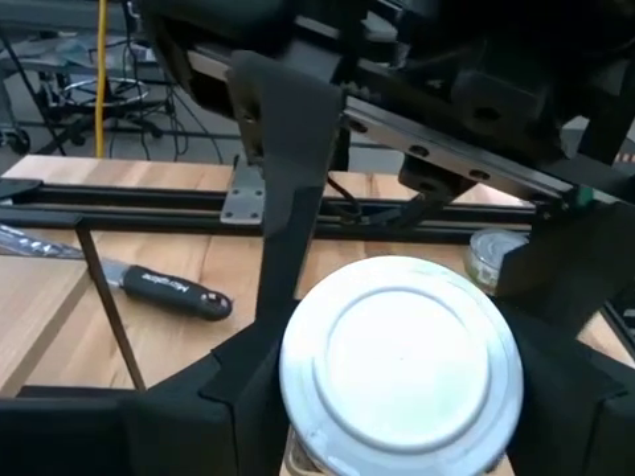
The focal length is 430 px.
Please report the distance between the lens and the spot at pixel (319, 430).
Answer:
7.2 centimetres
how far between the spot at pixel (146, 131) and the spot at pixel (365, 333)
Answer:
260.4 centimetres
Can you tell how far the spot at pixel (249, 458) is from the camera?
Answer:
6.6 centimetres
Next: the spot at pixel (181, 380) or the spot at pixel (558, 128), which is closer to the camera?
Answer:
The spot at pixel (181, 380)
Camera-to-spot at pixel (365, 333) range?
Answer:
8.0 centimetres
